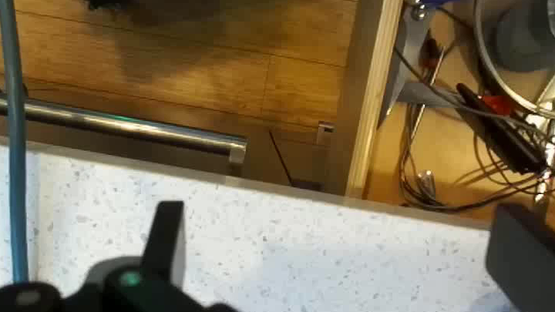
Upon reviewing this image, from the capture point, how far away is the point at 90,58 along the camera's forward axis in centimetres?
109.4

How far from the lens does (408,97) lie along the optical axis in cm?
46.2

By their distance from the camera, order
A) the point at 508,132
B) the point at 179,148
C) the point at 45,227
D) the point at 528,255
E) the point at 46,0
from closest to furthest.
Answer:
1. the point at 528,255
2. the point at 45,227
3. the point at 179,148
4. the point at 508,132
5. the point at 46,0

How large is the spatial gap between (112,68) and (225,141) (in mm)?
792

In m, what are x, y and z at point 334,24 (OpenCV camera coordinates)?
(0.108, -0.256, 1.118)

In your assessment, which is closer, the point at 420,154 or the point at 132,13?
the point at 420,154

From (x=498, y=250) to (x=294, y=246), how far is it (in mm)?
166

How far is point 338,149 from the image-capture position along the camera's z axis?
0.439 m

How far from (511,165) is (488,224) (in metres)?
0.155

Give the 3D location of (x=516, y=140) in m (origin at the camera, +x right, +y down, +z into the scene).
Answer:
(0.184, -0.012, 0.459)

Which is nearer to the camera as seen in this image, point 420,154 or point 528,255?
point 528,255

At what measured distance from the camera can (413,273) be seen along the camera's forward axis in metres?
0.324

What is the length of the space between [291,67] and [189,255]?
2.763 ft

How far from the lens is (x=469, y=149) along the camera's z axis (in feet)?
1.569

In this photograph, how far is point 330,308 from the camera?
1.062 feet

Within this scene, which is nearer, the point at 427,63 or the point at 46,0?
the point at 427,63

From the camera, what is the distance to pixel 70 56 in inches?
42.99

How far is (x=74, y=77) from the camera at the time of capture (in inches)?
43.16

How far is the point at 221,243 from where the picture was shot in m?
0.315

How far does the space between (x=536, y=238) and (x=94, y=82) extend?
1060 millimetres

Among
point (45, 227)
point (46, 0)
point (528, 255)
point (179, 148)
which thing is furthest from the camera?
point (46, 0)

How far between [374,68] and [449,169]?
0.143 meters

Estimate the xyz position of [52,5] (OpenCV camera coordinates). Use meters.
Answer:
(-0.441, -0.295, 1.081)
